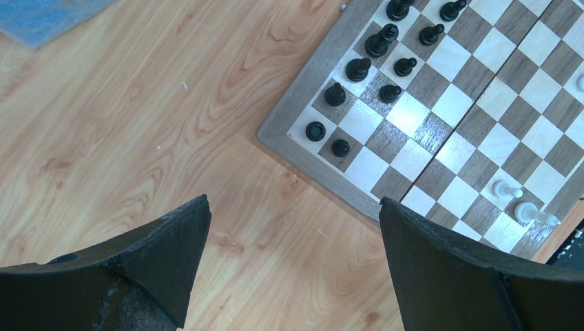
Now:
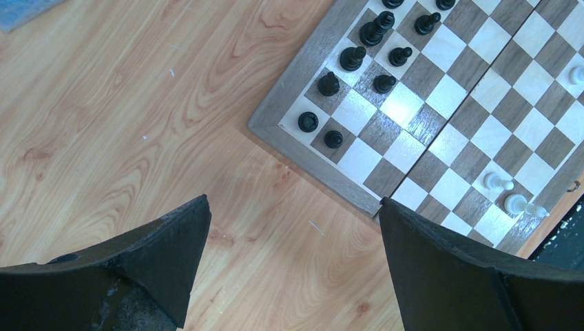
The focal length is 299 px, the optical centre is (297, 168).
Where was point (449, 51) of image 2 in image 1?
[454, 61]
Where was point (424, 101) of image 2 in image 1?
[430, 110]
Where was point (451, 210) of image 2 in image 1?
[459, 218]
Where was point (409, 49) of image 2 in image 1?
[414, 60]
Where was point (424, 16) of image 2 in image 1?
[428, 28]
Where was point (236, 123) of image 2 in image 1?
[246, 133]
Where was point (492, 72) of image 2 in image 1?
[497, 81]
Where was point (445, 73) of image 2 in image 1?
[451, 82]
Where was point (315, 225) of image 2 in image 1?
[323, 233]
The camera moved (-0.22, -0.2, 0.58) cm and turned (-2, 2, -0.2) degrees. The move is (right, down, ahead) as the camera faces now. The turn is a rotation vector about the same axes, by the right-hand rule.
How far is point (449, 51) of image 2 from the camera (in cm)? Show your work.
In image 1: (454, 61)
Lens distortion: small
With the camera's turn undone = (454, 61) rotated by (2, -2, 0.2) degrees = (443, 52)
Shift in x = 443 - 449 = -6 px, too small to triangulate
Depth by eye: about 26.0 cm
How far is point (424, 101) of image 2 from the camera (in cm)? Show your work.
In image 1: (430, 110)
Lens distortion: small
With the camera's turn undone = (430, 110) rotated by (2, -2, 0.2) degrees = (419, 100)
Shift in x = 419 - 424 = -5 px, too small to triangulate
Depth by eye: about 26.4 cm
